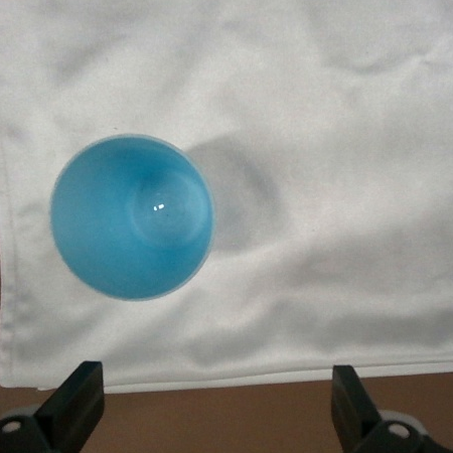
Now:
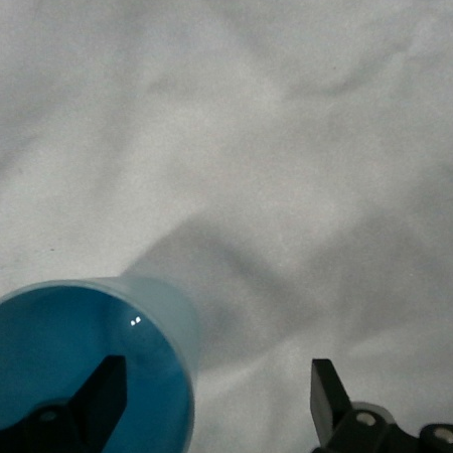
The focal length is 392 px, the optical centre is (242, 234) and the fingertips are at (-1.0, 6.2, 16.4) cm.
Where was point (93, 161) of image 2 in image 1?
[164, 69]
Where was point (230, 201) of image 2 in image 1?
[260, 131]
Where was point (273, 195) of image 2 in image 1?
[293, 135]
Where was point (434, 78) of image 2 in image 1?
[437, 82]
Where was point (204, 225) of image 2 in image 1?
[236, 143]
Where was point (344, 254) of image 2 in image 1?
[331, 194]
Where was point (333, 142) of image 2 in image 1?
[349, 109]
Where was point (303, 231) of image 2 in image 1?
[307, 168]
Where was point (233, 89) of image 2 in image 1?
[287, 45]
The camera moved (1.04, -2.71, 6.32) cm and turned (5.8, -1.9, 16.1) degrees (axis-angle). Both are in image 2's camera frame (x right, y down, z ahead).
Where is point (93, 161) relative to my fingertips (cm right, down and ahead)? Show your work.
Same point in image 1: (164, 69)
Lens distortion: small
Without the rotation = (164, 69) rotated by (-5.8, 1.9, -16.1) degrees = (144, 139)
Shift in x = 144 − 93 = 51 px
Pixels from centre = 144 − 242 = -98 px
Depth = (focal length × move right − pixels from centre × move ahead) / shift = (392 × 1.04 − (-98) × 6.32) / 51 = (407.68 − (-619.36)) / 51 = 1027.04 / 51 = 20.1 cm
Right of the camera = (x − centre x) × depth / focal length = (93 − 242) × 20.1 / 392 = -7.6 cm
Down from the camera = (y − centre y) × depth / focal length = (161 − 234) × 20.1 / 392 = -3.7 cm
Offset = (right, down, depth) − fingertips = (-7.6, -3.7, 20.1) − (-1.0, 6.2, 16.4) = (-6.6, -9.9, 3.7) cm
Is that point where the fingertips would close? no
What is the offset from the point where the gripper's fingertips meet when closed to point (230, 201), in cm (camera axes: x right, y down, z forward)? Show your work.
Same point in image 1: (260, 131)
Lens distortion: small
Without the rotation = (260, 131) rotated by (-5.8, 1.9, -16.1) degrees = (249, 169)
Shift in y = 169 − 201 = -32 px
Pixels from centre = 169 − 234 = -65 px
Depth = (focal length × move down − pixels from centre × move ahead) / shift = (392 × (-2.71) − (-65) × 6.32) / (-32) = (-1062.32 − (-410.8)) / (-32) = -651.52 / (-32) = 20.4 cm
Right of the camera = (x − centre x) × depth / focal length = (230 − 242) × 20.4 / 392 = -0.6 cm
Down from the camera = (y − centre y) × depth / focal length = (201 − 234) × 20.4 / 392 = -1.7 cm
Offset = (right, down, depth) − fingertips = (-0.6, -1.7, 20.4) − (-1.0, 6.2, 16.4) = (0.4, -7.9, 4.0) cm
Is that point where the fingertips would close? no
